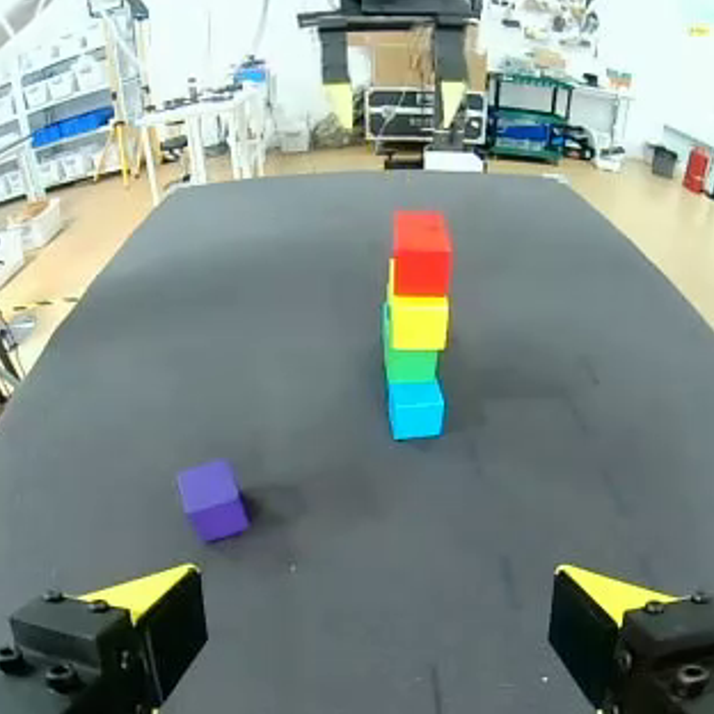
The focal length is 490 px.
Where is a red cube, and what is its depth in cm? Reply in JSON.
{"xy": [422, 239], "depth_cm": 26.1}
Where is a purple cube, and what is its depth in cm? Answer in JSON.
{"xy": [213, 511], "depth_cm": 23.4}
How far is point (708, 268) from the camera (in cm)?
228.9
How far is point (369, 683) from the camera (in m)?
0.197
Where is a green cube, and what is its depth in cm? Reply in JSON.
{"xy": [408, 365], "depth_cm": 29.2}
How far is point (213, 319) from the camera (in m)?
0.410
